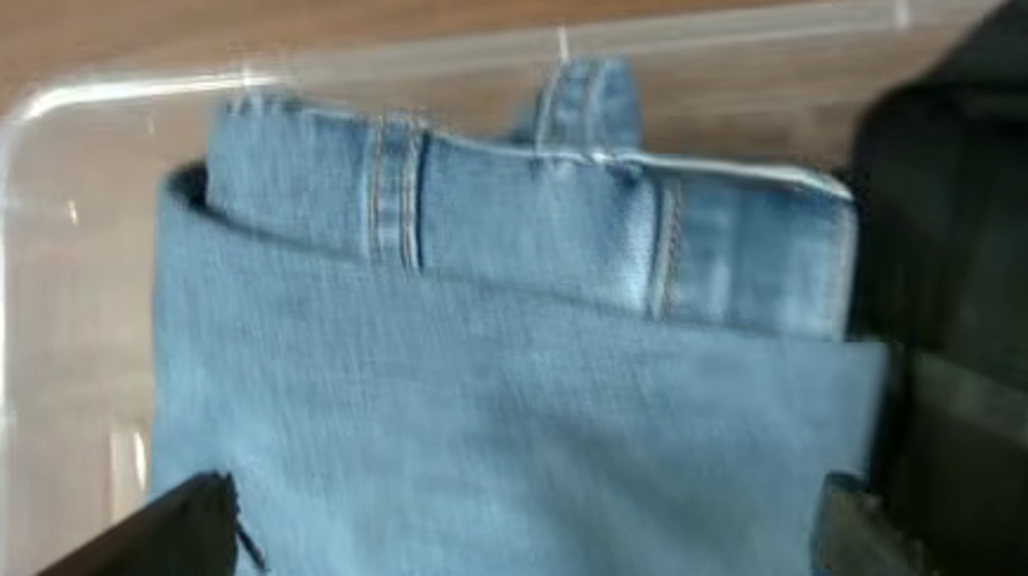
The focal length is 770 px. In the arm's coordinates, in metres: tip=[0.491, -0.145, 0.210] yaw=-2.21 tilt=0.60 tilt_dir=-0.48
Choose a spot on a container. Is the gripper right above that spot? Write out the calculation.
Container: pixel (762, 76)
Going straight down, the gripper lands at: (586, 395)
Error right in the image ≈ 0.072 m
Error up in the image ≈ 0.131 m
Image right, in the arm's axes = (cos(yaw), sin(yaw)) = (cos(-2.21), sin(-2.21)) = (-0.597, -0.803)
Image up, in the arm's axes = (-sin(yaw), cos(yaw)) = (0.803, -0.597)
Move = error right × image right + error up × image up = 0.072 × (-0.597, -0.803) + 0.131 × (0.803, -0.597) = (0.062, -0.136) m
Target = tip + move = (0.491, -0.145) + (0.062, -0.136) = (0.553, -0.281) m
Length of the move = √(0.062² + (-0.136)²) = 0.149 m
Lined up (within 0.02 m)? 0.149 ≥ 0.02, so no
